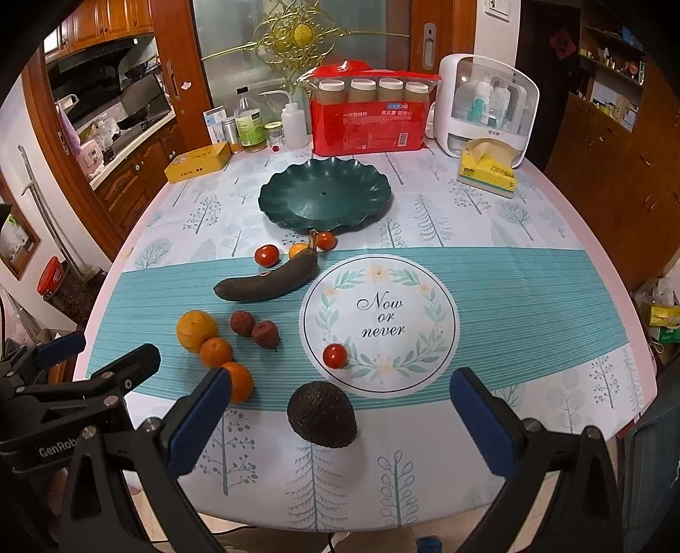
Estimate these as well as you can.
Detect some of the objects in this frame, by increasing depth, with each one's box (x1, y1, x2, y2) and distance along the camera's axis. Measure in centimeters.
dark avocado: [287, 381, 357, 448]; 20.4 cm
orange fruit: [221, 362, 254, 403]; 24.5 cm
orange fruit: [199, 337, 233, 368]; 26.2 cm
orange fruit: [176, 310, 218, 354]; 26.4 cm
red cherry tomato: [323, 343, 348, 369]; 26.8 cm
brown lychee: [252, 320, 279, 349]; 28.0 cm
brown lychee: [230, 311, 255, 337]; 28.9 cm
dark brown banana: [213, 231, 317, 302]; 32.0 cm
red cherry tomato: [254, 244, 280, 268]; 35.4 cm
red cherry tomato: [317, 231, 337, 251]; 36.9 cm
yellow tissue pack: [457, 138, 519, 198]; 44.4 cm
red paper cup package: [298, 60, 441, 157]; 45.2 cm
green scalloped plate: [259, 157, 391, 231]; 46.0 cm
white pump bottle: [260, 90, 308, 150]; 54.3 cm
yellow cardboard box: [165, 142, 231, 184]; 54.5 cm
clear bottle green label: [236, 110, 265, 147]; 56.6 cm

